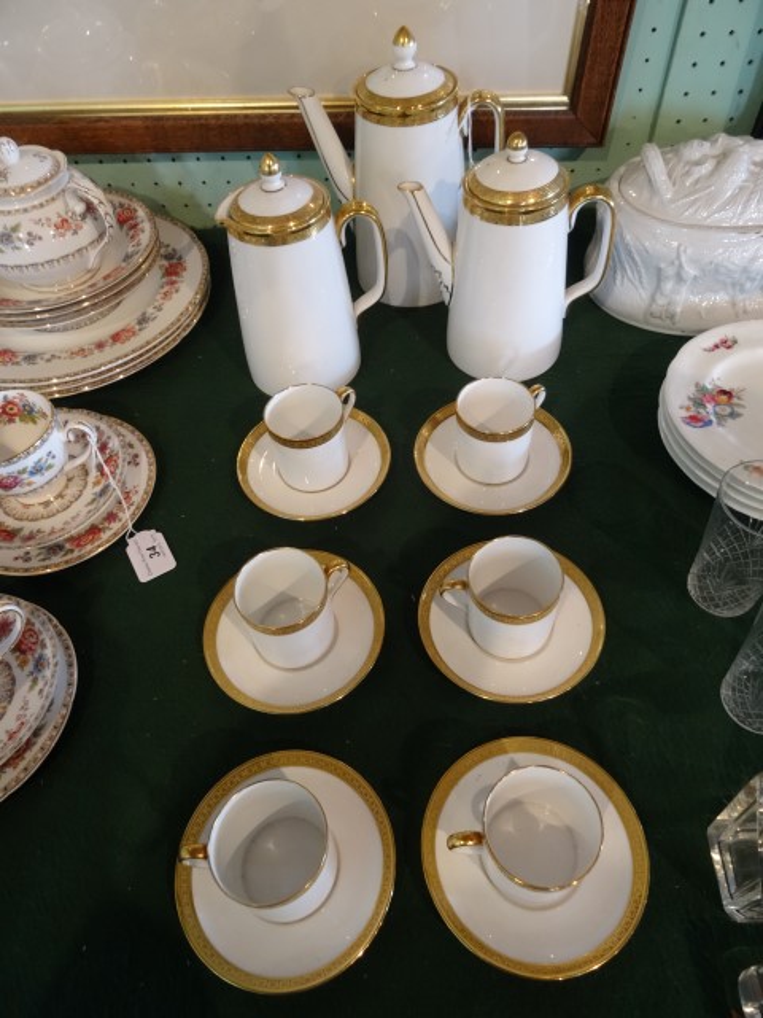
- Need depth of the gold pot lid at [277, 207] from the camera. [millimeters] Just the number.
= 648
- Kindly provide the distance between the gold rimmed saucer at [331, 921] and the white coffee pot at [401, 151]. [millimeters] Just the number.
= 497
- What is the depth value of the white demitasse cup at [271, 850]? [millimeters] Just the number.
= 545
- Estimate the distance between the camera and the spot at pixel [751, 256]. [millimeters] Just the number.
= 729
